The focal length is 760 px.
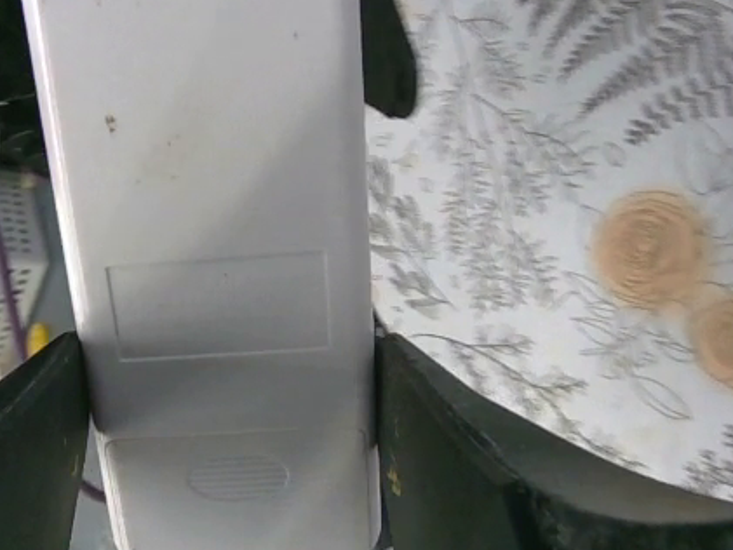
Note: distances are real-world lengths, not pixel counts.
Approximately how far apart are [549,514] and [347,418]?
0.242 feet

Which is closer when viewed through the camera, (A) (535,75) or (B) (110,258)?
(B) (110,258)

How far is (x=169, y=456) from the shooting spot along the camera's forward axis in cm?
13.6

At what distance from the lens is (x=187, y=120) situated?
117 millimetres

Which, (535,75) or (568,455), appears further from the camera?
(535,75)

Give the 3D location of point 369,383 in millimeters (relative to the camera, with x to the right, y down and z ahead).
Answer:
(0, 20, 139)

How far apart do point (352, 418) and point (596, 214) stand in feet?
0.572

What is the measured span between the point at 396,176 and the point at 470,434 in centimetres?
27.5

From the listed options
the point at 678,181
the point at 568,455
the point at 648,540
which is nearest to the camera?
the point at 648,540

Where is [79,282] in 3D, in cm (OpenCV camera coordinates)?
(-5.0, 0.1, 12.5)

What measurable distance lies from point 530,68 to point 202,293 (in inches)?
8.67

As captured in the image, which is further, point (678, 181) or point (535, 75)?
point (535, 75)

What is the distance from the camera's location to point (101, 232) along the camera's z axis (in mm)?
122

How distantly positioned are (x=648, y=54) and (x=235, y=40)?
0.654ft

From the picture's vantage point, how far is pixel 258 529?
5.63 inches

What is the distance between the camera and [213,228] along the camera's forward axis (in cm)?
12.4

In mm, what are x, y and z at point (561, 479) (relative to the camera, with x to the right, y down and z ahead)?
(19, 20, 80)

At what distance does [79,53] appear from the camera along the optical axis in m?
0.112

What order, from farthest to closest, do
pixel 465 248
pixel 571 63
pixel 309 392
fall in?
1. pixel 465 248
2. pixel 571 63
3. pixel 309 392

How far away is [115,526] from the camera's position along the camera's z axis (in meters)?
0.142

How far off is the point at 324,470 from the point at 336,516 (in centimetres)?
1.0

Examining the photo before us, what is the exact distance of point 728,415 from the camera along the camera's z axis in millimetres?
249

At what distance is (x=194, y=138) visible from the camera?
0.388ft
